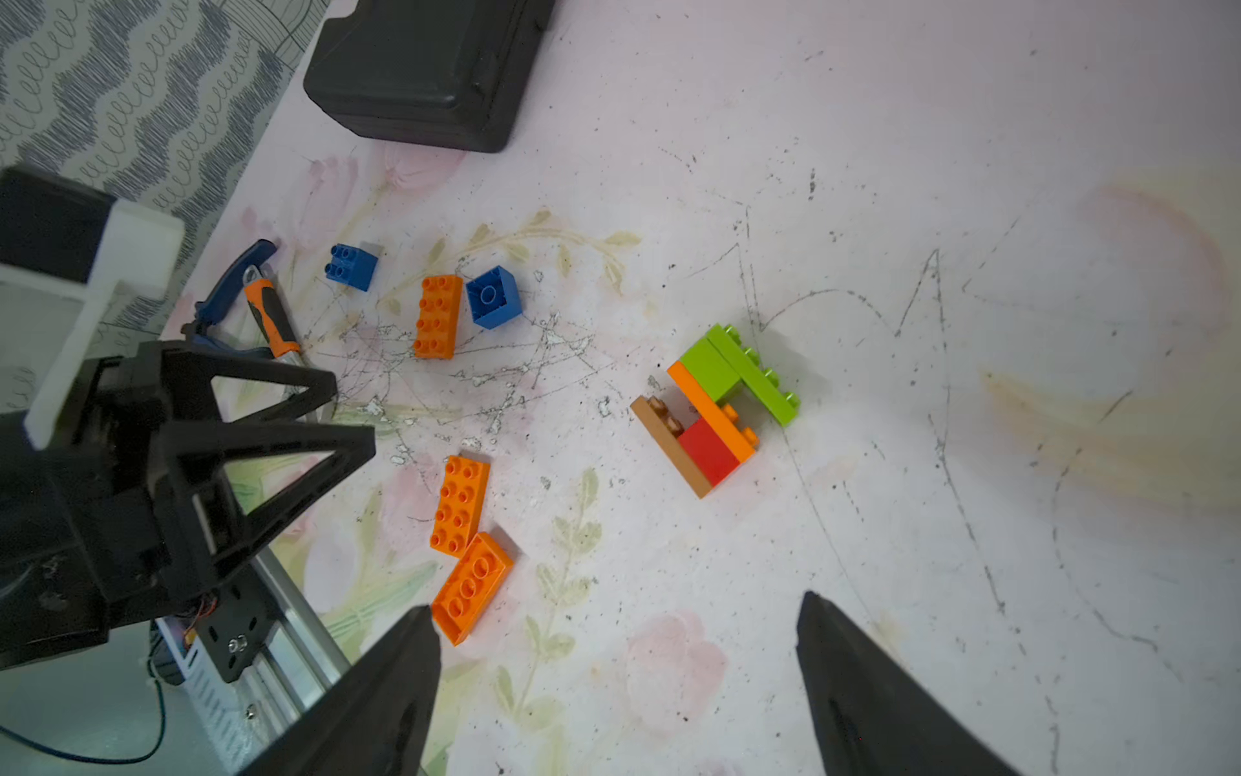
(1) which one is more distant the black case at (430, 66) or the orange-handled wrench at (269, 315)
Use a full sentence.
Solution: Comparing the orange-handled wrench at (269, 315) and the black case at (430, 66), the more distant object is the orange-handled wrench.
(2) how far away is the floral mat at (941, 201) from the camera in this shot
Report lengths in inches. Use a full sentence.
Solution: Along the camera's viewing axis, the floral mat at (941, 201) is 9.6 inches out.
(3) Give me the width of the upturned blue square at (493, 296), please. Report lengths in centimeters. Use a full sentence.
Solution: The estimated width of the upturned blue square at (493, 296) is 3.9 centimeters.
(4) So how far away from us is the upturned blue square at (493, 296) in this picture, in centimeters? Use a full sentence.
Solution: The z-distance from the camera to the upturned blue square at (493, 296) is 32.8 centimeters.
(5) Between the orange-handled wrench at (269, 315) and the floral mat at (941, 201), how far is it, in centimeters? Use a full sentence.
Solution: Going straight from the floral mat at (941, 201) to the orange-handled wrench at (269, 315) covers 54.7 centimeters.
